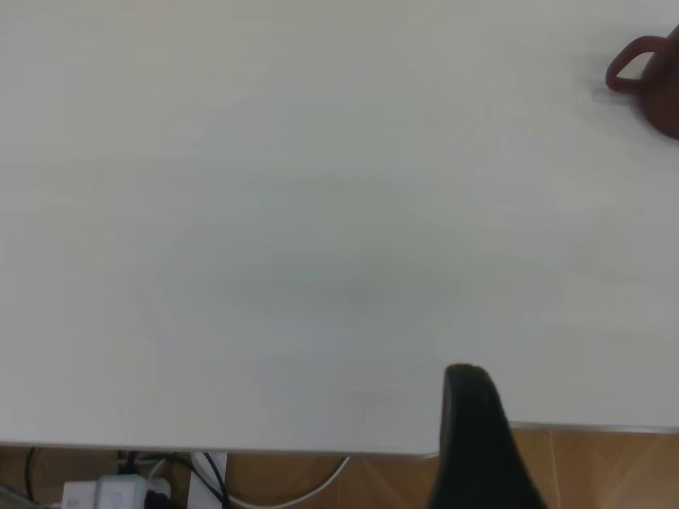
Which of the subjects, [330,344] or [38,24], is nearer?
[330,344]

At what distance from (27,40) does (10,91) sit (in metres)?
0.058

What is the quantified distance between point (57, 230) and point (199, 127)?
144 mm

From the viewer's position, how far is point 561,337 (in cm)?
50.0

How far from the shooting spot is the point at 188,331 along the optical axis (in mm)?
489

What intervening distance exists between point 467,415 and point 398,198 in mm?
449

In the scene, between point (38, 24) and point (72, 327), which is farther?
point (38, 24)

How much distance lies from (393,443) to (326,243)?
16.5 cm

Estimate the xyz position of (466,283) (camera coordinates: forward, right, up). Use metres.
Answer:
(0.515, 0.095, -0.017)

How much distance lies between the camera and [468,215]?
1.776 feet

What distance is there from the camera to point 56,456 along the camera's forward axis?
168.7 centimetres

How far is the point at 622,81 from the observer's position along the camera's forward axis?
58.0 centimetres

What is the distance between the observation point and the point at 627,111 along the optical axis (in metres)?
0.594

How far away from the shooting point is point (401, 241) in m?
0.528

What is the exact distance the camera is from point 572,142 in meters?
0.576

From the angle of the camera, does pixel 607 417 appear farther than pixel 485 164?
No

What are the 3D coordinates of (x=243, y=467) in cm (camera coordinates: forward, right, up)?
(159.9, -25.3, -50.3)
